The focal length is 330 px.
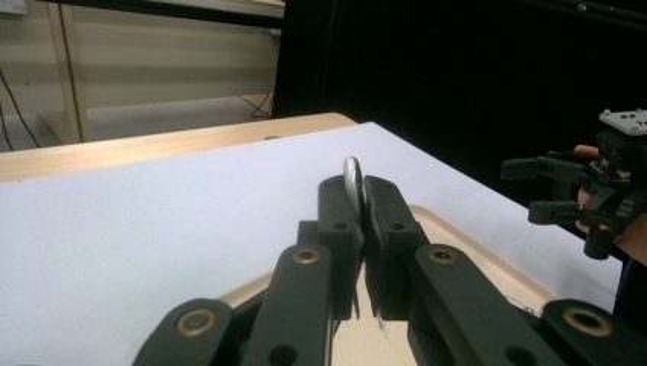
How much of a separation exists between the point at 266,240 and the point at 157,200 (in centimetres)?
12.7

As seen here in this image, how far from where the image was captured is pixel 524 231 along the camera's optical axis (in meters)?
0.49

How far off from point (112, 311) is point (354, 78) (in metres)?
1.31

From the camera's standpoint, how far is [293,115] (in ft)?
5.04

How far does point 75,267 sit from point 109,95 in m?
1.27

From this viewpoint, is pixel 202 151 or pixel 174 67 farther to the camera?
pixel 174 67

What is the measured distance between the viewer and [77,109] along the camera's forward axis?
4.031 ft

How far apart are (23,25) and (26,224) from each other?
3.608 ft

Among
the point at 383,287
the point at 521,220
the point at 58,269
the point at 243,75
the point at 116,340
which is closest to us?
the point at 383,287

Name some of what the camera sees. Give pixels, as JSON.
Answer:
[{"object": "thin silvery spoon", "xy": [351, 171]}]

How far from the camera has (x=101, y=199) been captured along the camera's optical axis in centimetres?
33.9

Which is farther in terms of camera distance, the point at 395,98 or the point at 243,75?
the point at 243,75

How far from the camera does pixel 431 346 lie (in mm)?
70

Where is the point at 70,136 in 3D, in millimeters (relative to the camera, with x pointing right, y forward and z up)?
(-968, 1256, 179)

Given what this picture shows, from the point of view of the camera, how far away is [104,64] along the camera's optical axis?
4.021 ft

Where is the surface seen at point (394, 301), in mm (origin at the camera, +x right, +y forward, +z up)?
(18, 82, -29)

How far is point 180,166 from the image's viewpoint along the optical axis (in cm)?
41.8

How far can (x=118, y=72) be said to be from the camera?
4.165 feet
